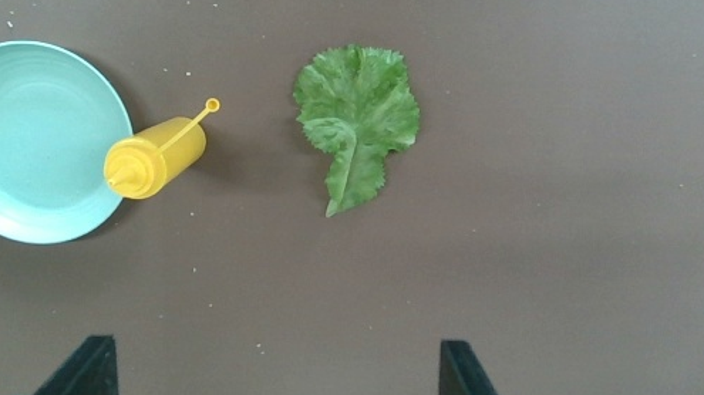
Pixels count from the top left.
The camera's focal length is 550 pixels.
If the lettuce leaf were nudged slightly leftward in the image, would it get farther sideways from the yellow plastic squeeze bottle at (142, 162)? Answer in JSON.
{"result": "no"}

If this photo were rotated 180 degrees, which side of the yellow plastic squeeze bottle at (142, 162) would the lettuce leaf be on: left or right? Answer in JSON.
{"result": "left"}

